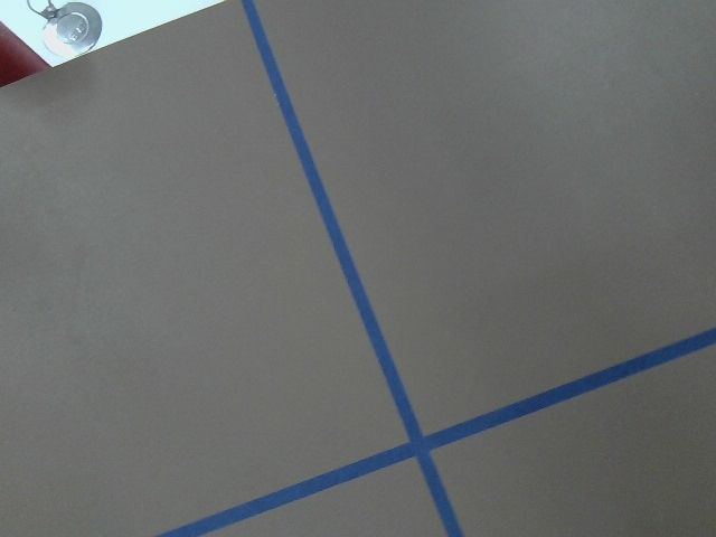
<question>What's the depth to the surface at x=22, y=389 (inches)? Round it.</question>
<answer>Around 15 in.</answer>
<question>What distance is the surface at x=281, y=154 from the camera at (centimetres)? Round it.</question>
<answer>I'd estimate 41 cm.</answer>
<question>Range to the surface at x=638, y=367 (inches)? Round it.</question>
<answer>I'd estimate 14 in.</answer>
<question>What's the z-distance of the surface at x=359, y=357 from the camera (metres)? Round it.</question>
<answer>The surface at x=359, y=357 sits about 0.38 m away.</answer>
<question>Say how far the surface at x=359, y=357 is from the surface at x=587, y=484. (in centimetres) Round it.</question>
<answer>Approximately 17 cm.</answer>
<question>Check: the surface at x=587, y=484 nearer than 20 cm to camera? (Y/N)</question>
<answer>N</answer>
